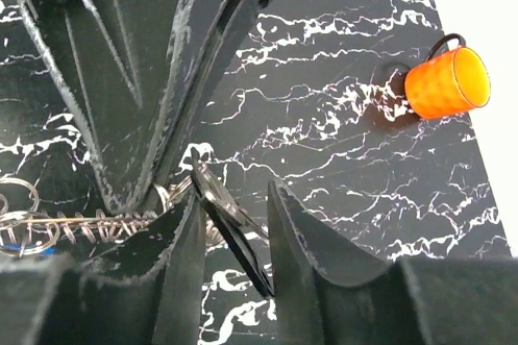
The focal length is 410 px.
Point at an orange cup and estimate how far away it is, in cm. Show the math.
Position in the image: (449, 84)
Endpoints: (405, 89), (483, 65)
Size in pixels = √((483 - 405)² + (89 - 65)²) = 82 px
Physical size ≈ 11.1 cm
Depth = focal length · physical size / size in pixels = 410 · 11.1 / 82 = 55.5 cm
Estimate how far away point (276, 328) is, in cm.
7.6
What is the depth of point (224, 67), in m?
0.135
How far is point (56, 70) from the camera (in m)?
0.129
